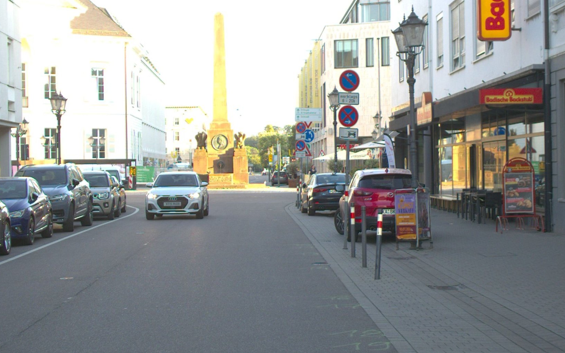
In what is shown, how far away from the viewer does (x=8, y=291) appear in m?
15.2

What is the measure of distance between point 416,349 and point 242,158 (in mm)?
68124

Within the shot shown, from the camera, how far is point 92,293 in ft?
48.8

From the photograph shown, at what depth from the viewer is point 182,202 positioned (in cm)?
3579

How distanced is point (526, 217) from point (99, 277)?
1274 centimetres

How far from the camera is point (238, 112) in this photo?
78.5 metres

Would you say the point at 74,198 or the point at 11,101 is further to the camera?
the point at 11,101

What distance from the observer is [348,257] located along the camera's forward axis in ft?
67.7

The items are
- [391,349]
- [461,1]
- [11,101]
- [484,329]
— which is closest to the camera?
[391,349]

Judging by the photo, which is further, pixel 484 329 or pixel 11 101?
pixel 11 101

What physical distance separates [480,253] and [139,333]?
1094 centimetres

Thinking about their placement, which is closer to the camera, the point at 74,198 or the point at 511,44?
the point at 74,198

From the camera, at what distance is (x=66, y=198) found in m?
29.4

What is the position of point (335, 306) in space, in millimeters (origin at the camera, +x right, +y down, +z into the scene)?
(596, 1462, 13329)

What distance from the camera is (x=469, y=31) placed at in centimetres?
3811

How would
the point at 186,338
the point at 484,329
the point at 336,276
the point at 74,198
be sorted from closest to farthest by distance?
the point at 186,338, the point at 484,329, the point at 336,276, the point at 74,198

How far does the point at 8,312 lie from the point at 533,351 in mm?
5820

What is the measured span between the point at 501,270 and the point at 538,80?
934 cm

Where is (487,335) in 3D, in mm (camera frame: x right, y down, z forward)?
(1952, 1503, 11239)

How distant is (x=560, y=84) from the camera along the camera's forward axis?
2601 centimetres

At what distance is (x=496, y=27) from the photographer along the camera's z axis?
28.8m

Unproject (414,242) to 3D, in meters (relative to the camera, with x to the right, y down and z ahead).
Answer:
(2.74, 1.37, 24.42)

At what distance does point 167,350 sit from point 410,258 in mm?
11437
